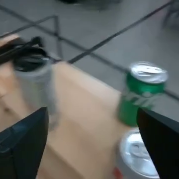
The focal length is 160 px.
[request] Estimate the left/right move needed to align the gripper with the silver-topped can at (138, 154). Answer in centimetres. Round it.
[reply] 5 cm right
[request] Along the gripper's pointing direction, how far is the fingertip plane from the silver-topped can at (138, 154), in centimetres? Round it.
[reply] ~4 cm
[request] In the image seen by the wrist camera, must the arm shift upward or downward to aim at the silver-topped can at (138, 154)?
[reply] down
